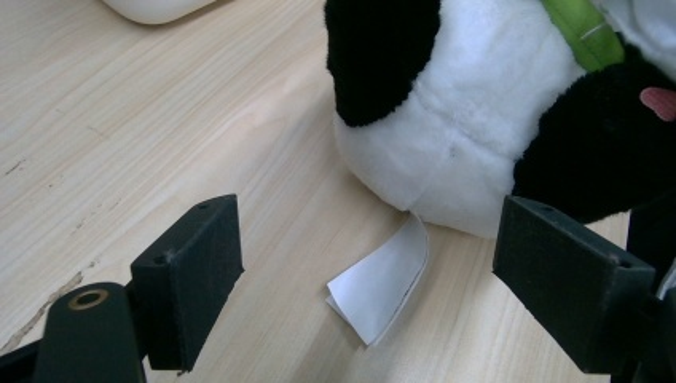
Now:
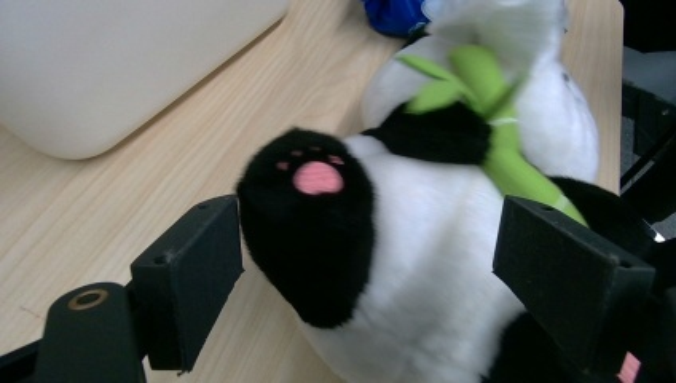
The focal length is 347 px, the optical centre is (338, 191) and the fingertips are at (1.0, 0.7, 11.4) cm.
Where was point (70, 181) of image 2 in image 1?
[137, 42]
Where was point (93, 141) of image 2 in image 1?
[158, 8]
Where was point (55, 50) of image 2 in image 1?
out of view
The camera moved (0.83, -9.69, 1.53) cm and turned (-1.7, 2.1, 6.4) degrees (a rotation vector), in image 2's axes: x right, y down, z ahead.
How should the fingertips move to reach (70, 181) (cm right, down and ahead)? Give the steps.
In image 1: (137, 42)
Lens distortion: small
Without the rotation = (137, 42) rotated by (1.7, -2.1, -6.4) degrees = (100, 51)
Disparity in y = 51 - 181 = -130 px
Pixels from centre = 51 - 191 = -140 px
Depth = (focal length * move down - pixels from centre * move ahead) / disparity = (347 * (-9.69) - (-140) * 1.53) / (-130) = (-3362.43 - (-214.2)) / (-130) = -3148.23 / (-130) = 24.2 cm
Right of the camera: about -18.8 cm
Down from the camera: about -0.8 cm
From the fingertips = (right, down, depth) - fingertips = (-18.8, -0.8, 24.2) - (1.0, 0.7, 11.4) = (-19.8, -1.5, 12.8) cm
Would the fingertips close on that exact spot? no
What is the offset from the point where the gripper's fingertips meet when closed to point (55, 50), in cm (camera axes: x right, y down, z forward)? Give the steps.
In image 1: out of view, so can't triangulate
Depth: about 17.3 cm
Right of the camera: about -14.3 cm
Down from the camera: about -7.1 cm
From the fingertips = (right, down, depth) - fingertips = (-14.3, -7.1, 17.3) - (1.0, 0.7, 11.4) = (-15.3, -7.8, 5.9) cm
Would the fingertips close on that exact spot? no
